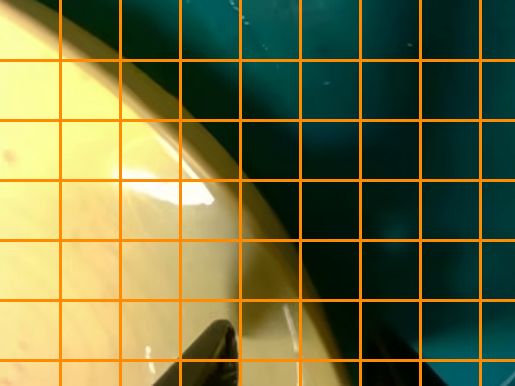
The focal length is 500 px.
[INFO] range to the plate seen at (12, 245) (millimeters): 99
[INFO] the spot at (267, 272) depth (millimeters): 87
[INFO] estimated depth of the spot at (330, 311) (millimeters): 98
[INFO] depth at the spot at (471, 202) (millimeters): 81
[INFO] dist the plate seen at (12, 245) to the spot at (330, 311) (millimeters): 62
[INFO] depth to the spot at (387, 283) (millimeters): 93
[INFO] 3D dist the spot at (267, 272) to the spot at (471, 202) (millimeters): 37
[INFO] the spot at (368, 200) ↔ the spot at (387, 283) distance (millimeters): 18
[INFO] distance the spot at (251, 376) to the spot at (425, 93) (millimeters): 64
